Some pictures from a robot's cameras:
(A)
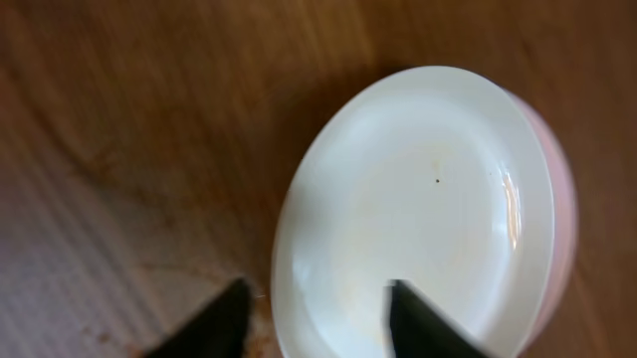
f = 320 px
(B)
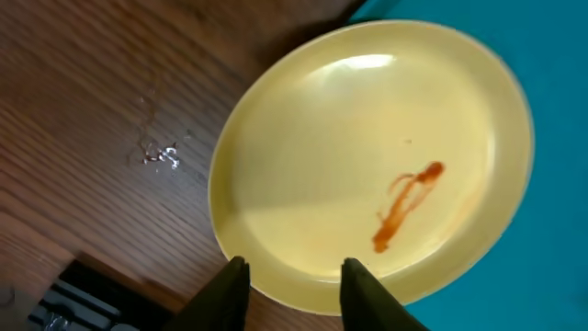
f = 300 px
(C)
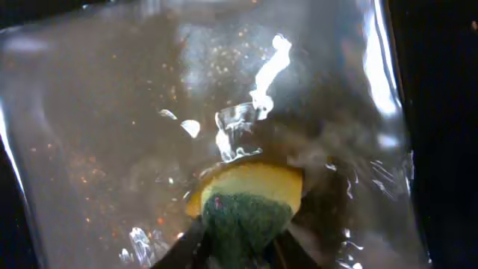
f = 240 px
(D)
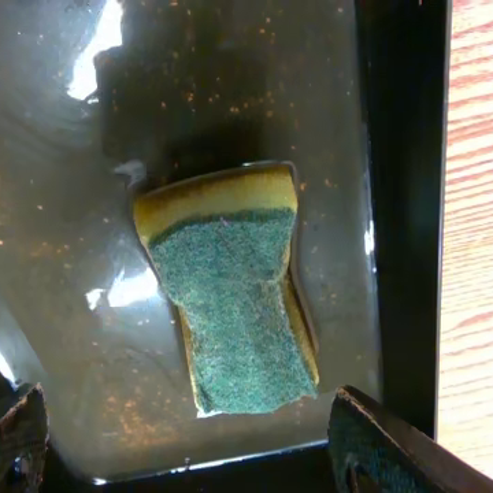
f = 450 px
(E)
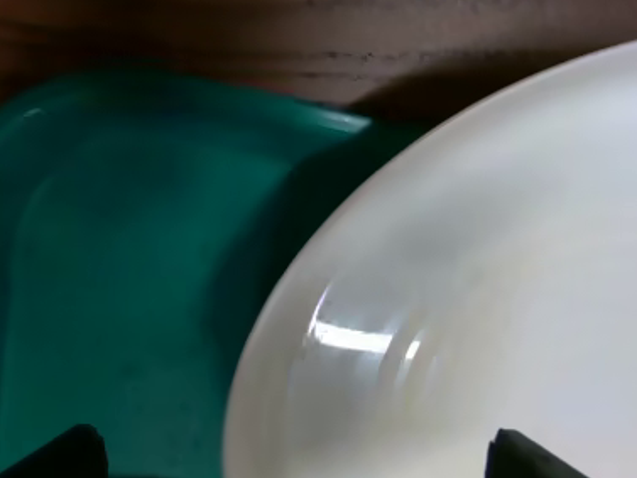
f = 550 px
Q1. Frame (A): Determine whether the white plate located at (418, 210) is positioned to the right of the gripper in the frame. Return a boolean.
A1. true

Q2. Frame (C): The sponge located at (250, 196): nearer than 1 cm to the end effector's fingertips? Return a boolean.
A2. false

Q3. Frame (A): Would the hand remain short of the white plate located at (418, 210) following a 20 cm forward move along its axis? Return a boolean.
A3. false

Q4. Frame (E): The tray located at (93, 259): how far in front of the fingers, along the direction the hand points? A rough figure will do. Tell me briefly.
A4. Approx. 6 cm.

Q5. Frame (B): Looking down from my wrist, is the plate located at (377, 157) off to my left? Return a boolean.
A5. false

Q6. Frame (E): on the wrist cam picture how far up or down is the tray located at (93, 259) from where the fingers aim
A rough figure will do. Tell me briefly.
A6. Estimate: 1 cm up.

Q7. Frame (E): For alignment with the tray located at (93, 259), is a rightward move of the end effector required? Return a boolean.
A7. false

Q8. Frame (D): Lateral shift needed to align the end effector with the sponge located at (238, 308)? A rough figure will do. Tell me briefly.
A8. 2 cm to the right, approximately.

